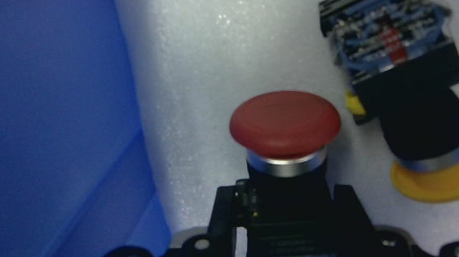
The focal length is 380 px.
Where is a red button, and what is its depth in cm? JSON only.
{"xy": [280, 124], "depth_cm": 14.2}
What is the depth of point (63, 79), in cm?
13.7
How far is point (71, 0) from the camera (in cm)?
14.3
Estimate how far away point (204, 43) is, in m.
0.172
